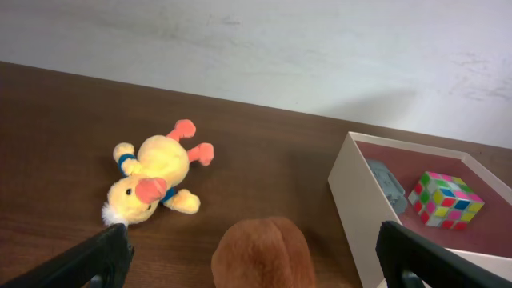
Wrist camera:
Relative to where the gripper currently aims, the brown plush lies 0.4 cm right and 8.4 cm down.
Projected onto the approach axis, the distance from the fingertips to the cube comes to 20.5 cm.
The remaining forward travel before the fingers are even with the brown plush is 6.1 cm.
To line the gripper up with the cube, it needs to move 25.5 cm right.
